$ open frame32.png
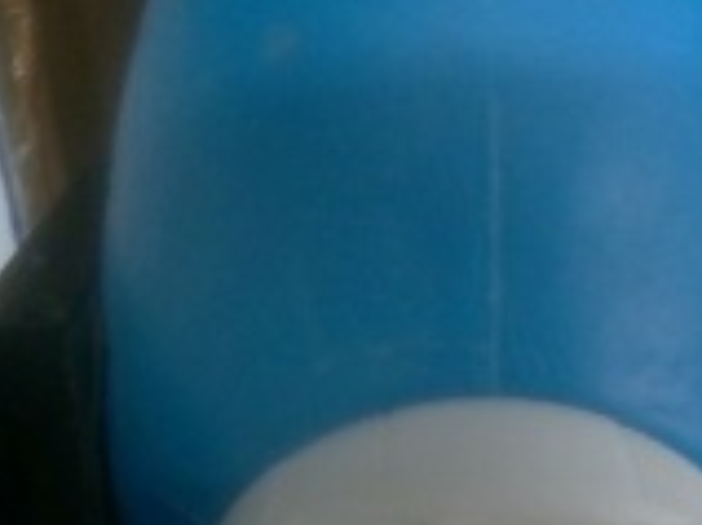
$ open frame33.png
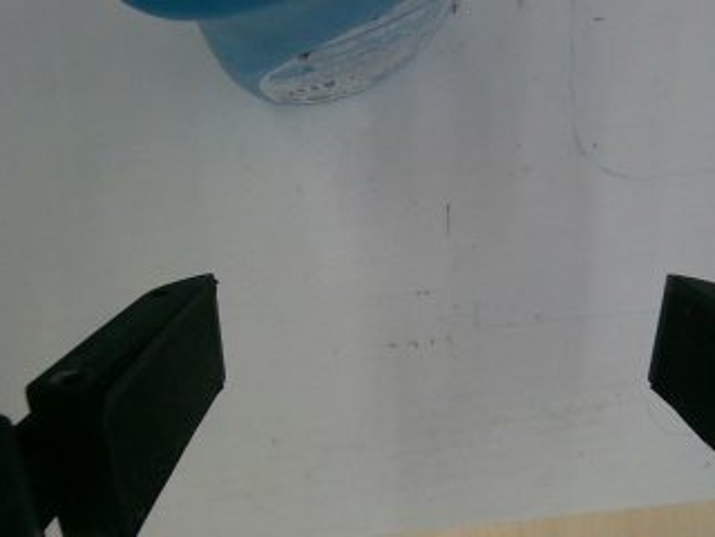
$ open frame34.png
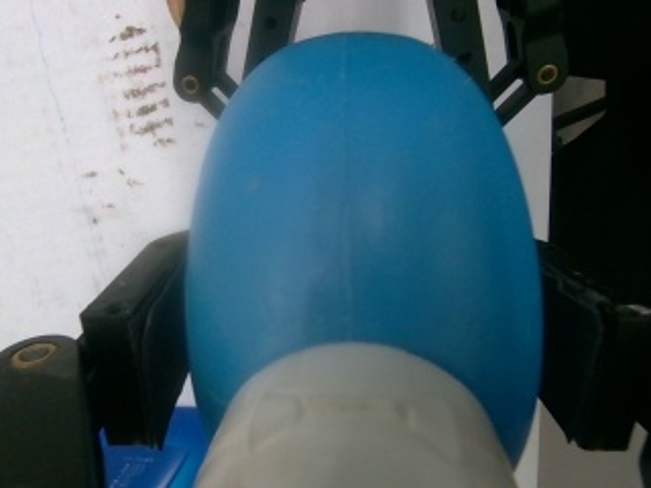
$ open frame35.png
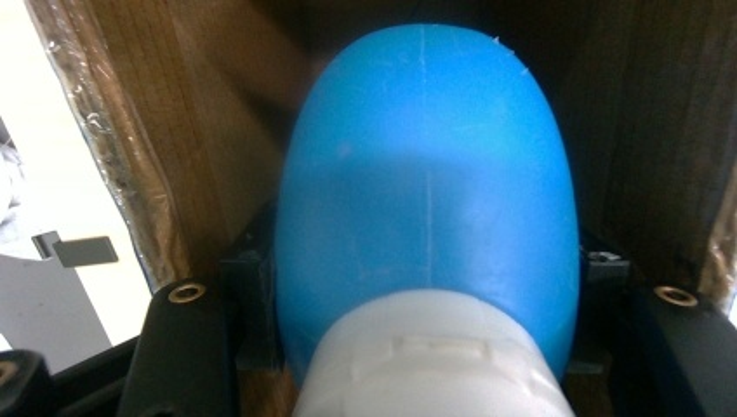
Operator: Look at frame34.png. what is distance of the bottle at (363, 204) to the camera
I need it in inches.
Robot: approx. 2.6 inches
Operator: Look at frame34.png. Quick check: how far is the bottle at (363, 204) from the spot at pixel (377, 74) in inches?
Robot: approx. 0.9 inches
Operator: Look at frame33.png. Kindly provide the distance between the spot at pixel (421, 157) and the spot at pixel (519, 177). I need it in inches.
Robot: approx. 2.0 inches
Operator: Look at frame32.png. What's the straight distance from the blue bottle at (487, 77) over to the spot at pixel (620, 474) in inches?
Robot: approx. 1.1 inches
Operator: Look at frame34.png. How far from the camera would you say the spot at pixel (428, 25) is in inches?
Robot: approx. 9.7 inches
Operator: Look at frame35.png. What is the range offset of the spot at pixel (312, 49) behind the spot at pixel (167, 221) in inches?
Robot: approx. 5.2 inches
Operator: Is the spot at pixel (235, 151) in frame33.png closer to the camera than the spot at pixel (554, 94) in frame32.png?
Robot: nope
